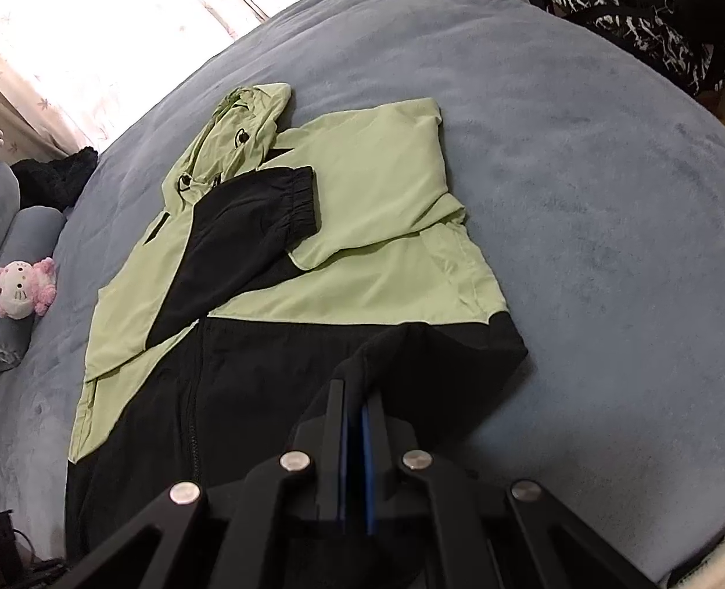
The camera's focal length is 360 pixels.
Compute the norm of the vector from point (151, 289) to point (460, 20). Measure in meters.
0.649
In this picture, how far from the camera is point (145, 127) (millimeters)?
903
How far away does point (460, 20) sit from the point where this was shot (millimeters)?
445
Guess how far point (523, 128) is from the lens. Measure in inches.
11.5
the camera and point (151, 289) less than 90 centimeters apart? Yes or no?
yes
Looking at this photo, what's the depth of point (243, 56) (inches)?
31.2
